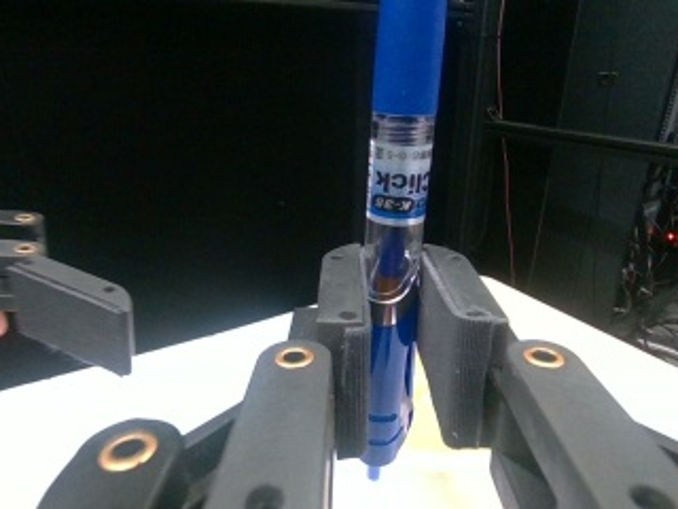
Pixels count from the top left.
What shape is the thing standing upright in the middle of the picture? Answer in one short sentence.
It is a long, thin cylinder that tapers towards the bottom.
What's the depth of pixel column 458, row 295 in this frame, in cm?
7.6 centimetres
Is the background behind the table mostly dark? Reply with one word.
Yes
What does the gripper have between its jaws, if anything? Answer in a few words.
a blue pen
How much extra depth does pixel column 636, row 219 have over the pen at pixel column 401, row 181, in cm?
129.8 centimetres
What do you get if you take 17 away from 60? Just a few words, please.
forty-three
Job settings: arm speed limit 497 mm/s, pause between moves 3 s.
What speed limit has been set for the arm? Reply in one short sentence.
The arm's speed limit is 497 mm/s.
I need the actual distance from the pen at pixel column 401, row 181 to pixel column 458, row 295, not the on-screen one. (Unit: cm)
2.1 centimetres
